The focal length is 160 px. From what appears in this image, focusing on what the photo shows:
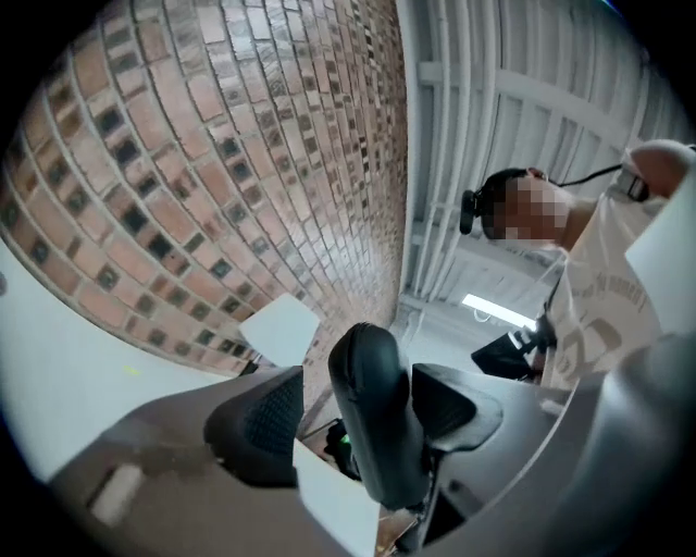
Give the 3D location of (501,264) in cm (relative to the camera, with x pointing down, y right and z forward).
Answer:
(-20.9, 166.3, 147.1)

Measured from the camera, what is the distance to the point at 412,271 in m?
2.583

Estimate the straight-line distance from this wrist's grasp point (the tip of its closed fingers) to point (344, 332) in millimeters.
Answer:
1128

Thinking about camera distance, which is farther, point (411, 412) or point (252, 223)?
point (252, 223)

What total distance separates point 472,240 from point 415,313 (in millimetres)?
1457

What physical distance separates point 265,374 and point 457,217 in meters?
1.791

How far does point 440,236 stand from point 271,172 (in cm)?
159.5

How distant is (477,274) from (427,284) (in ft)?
2.557

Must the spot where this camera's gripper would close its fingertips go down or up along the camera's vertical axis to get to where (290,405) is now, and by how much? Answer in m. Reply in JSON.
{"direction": "down", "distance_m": 0.025}

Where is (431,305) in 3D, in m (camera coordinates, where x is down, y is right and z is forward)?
(0.359, 1.282, 2.557)

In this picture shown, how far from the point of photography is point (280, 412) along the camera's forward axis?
0.250 feet

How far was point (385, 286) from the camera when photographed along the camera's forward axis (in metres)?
1.700

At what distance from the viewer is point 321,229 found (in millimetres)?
610

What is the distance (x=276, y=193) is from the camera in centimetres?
39.9

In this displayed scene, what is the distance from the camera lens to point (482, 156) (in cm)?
82.1

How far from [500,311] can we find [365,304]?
67.19 inches

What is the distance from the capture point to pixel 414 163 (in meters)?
1.108

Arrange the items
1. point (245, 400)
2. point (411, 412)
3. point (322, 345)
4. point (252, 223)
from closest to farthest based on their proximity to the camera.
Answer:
point (245, 400), point (411, 412), point (252, 223), point (322, 345)

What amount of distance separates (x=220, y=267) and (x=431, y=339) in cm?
310.8

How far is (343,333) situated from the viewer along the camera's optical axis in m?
1.179

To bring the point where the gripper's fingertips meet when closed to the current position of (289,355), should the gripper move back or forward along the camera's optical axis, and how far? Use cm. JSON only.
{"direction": "forward", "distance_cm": 29.0}

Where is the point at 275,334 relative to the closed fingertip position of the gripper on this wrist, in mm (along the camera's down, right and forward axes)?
(77, -206, 278)

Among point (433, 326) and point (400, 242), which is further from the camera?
point (433, 326)

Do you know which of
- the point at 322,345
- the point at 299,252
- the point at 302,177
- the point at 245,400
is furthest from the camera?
the point at 322,345

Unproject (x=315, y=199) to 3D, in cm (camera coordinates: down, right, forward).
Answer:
(-29.2, -13.0, 52.9)

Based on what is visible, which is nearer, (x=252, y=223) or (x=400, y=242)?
(x=252, y=223)

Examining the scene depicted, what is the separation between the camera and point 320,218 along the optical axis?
1.910 ft
